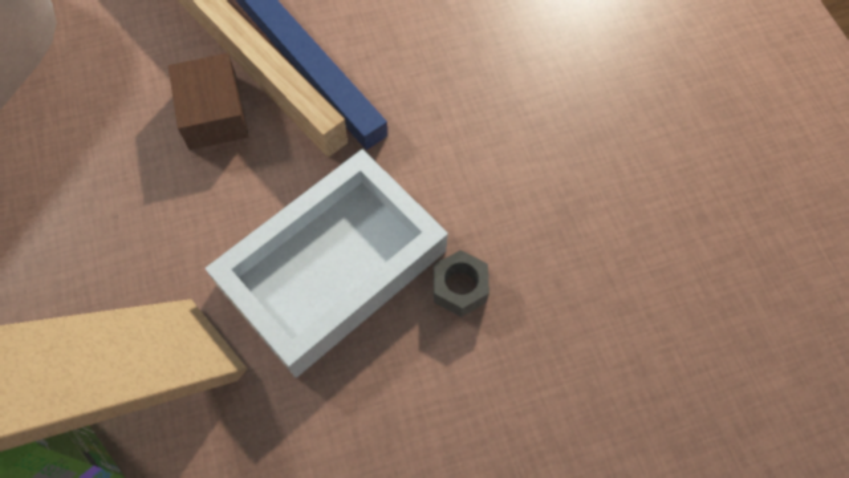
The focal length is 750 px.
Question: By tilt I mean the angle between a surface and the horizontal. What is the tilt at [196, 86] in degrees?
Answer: Roughly 0°.

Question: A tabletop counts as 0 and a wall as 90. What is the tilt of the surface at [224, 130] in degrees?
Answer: Roughly 90°.

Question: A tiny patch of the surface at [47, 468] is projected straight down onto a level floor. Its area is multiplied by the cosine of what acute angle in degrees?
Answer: Roughly 90°.

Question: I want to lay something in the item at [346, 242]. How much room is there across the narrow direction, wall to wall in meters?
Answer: Roughly 0.046 m.

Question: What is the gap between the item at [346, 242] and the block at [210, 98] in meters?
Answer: Roughly 0.057 m.

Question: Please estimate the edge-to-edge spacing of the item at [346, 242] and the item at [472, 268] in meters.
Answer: Roughly 0.005 m.

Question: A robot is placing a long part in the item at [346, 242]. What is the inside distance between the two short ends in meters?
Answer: Roughly 0.079 m.

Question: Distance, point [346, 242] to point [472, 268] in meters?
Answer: Roughly 0.063 m.

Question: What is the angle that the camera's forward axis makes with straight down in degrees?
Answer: Roughly 25°.

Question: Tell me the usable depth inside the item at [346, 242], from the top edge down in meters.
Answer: Roughly 0.013 m.

